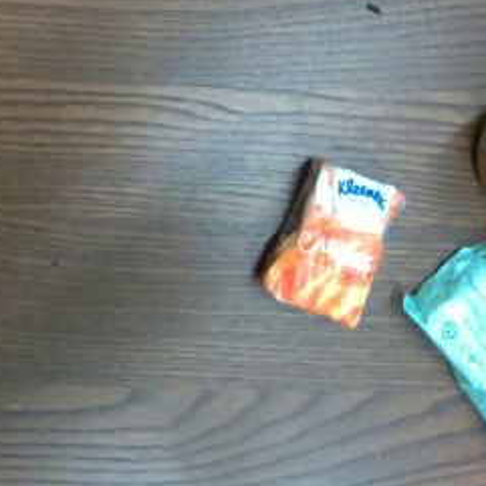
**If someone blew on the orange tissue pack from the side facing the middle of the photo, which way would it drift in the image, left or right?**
Right

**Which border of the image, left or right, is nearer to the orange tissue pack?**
Right

